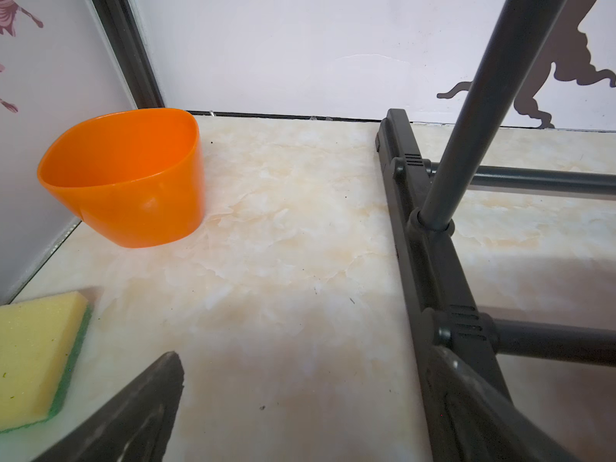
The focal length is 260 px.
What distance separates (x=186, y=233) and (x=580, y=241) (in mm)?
363

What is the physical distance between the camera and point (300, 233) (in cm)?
23.8

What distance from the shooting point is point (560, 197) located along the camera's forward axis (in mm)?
288

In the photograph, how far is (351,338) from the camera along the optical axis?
0.592 ft

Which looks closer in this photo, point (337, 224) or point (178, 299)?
point (178, 299)

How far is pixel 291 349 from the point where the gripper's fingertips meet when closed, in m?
0.08

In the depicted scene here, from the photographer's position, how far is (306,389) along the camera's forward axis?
0.526ft

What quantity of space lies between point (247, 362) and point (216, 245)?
3.88 inches

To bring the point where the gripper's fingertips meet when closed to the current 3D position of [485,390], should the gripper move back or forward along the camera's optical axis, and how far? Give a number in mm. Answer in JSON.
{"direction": "back", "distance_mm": 21}

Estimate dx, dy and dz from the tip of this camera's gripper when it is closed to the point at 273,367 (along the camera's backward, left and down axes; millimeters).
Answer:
(-70, 20, 34)

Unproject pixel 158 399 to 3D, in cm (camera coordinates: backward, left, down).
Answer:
(-8.3, 4.8, 5.0)

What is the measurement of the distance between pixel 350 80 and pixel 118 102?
34.5 cm

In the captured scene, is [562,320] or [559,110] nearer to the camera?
[562,320]

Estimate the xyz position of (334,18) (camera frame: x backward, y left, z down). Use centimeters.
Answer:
(-34.3, -3.5, -27.1)

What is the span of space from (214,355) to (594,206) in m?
0.40

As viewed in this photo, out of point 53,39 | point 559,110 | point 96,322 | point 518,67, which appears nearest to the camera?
point 518,67

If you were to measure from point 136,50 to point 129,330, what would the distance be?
36.8cm

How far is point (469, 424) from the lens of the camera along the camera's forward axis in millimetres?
79

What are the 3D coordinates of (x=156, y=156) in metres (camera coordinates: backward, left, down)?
(-0.264, 0.159, -0.074)

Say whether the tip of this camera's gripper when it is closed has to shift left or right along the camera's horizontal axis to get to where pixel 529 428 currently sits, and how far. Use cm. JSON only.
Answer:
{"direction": "right", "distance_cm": 5.5}

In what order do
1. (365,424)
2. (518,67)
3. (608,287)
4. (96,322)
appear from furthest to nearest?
(608,287) > (96,322) > (365,424) > (518,67)

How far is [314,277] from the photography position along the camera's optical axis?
21.0cm

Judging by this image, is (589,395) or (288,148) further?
(288,148)

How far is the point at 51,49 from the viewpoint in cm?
26.5

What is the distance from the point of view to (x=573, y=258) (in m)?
0.23

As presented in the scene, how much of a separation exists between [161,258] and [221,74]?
30.7 centimetres

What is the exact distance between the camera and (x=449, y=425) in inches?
3.41
